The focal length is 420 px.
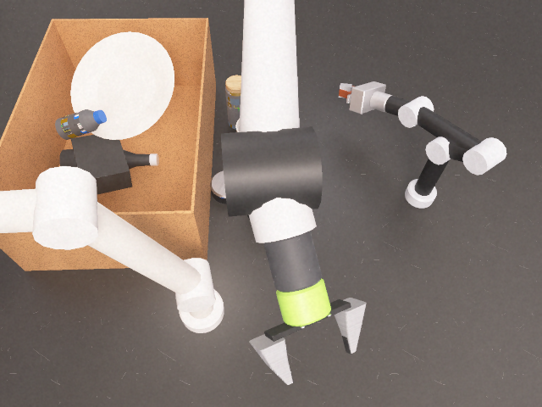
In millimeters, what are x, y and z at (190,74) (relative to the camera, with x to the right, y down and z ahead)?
(-234, -378, 1240)

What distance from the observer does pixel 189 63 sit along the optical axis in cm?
120.7

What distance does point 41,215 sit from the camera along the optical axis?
0.467 m

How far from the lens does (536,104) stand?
125.7 centimetres

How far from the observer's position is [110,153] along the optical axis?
3.172 feet

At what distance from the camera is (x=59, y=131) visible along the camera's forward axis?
0.957m

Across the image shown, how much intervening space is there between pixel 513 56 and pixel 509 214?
25.49 inches

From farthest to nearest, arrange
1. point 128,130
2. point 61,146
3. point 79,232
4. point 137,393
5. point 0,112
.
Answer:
point 0,112 → point 61,146 → point 128,130 → point 137,393 → point 79,232

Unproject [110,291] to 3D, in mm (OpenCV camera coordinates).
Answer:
(-346, 189, 912)

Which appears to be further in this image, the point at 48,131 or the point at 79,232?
the point at 48,131

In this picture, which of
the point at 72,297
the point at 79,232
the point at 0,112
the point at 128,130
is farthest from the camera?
the point at 0,112

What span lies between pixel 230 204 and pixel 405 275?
63.8cm

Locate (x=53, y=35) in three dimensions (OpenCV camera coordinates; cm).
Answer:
(-55.6, -43.0, 108.4)

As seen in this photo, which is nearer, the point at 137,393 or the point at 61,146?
the point at 137,393

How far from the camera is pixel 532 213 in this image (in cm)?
104.2

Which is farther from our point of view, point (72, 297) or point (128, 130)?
point (128, 130)

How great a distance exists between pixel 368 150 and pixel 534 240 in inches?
17.72

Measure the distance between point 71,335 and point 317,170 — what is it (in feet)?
2.282

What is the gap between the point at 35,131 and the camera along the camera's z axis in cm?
98.5

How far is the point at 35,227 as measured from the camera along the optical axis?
18.29 inches

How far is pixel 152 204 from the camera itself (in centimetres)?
103.4

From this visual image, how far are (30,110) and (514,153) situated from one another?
122.3 centimetres

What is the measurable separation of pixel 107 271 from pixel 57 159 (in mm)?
356
